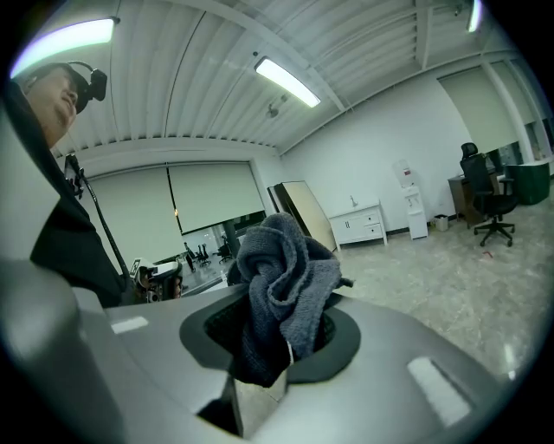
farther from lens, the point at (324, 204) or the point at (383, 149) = point at (324, 204)
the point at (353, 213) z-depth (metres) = 2.24
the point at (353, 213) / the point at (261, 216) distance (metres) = 1.94
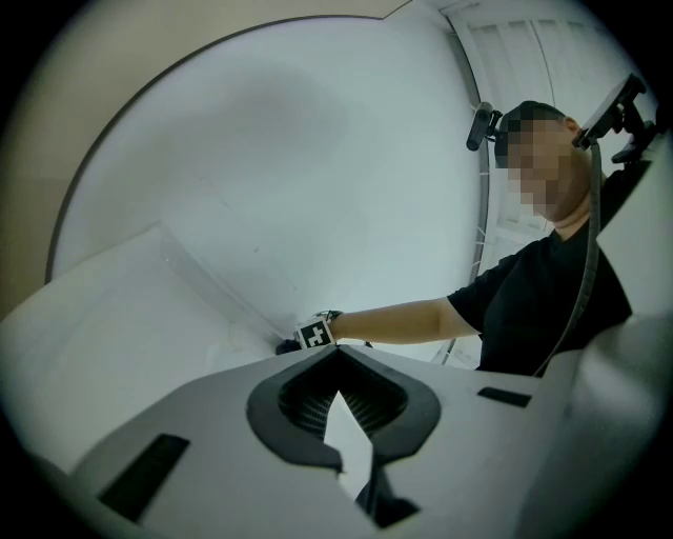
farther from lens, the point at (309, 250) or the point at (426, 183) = point at (426, 183)
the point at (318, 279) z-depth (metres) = 0.49
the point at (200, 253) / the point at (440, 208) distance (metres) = 1.05
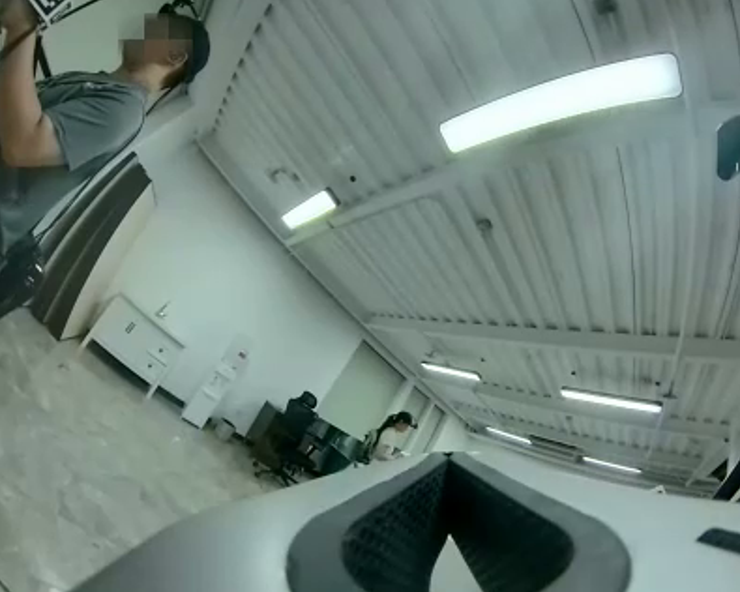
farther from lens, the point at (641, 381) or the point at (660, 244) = point at (641, 381)
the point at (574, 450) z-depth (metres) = 4.33
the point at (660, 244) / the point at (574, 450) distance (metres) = 5.27
